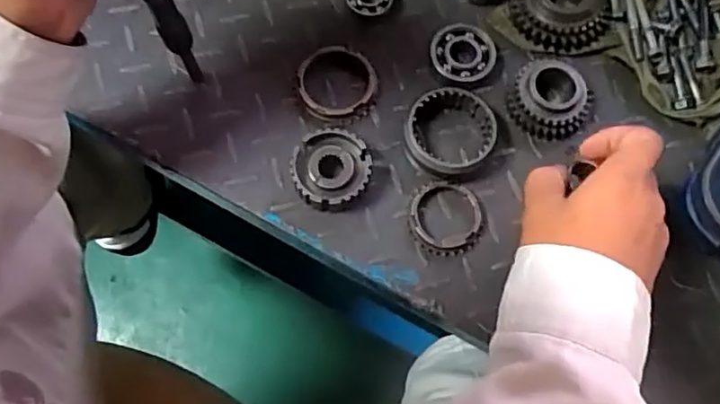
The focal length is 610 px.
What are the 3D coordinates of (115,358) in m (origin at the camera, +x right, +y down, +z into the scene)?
(-0.275, 0.176, 0.701)

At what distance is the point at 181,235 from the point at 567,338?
96.0cm

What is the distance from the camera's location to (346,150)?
1.462 feet

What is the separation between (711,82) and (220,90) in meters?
0.387

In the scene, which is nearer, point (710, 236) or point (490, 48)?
point (710, 236)

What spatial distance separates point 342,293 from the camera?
0.862 m

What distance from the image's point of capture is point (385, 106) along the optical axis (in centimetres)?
47.8

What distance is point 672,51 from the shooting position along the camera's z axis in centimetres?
47.3

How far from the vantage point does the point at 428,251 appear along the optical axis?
0.438 m

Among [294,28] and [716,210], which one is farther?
[294,28]

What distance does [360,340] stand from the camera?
1.062 m

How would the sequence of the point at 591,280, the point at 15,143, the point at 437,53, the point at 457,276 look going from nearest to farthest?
the point at 591,280 → the point at 15,143 → the point at 457,276 → the point at 437,53

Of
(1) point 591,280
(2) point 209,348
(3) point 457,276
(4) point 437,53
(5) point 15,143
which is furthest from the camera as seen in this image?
(2) point 209,348

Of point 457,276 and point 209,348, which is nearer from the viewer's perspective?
point 457,276

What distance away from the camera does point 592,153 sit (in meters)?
0.381

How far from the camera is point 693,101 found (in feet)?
1.544

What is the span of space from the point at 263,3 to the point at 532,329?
13.61 inches

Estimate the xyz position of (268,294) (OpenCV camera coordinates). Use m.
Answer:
(-0.167, 0.169, 1.126)

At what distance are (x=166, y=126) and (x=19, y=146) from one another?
109 mm

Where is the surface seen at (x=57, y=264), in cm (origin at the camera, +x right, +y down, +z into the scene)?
(-23.8, 4.9, 49.2)

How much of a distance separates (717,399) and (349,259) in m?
0.273

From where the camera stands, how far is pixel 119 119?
18.47 inches

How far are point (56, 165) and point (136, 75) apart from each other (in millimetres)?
102
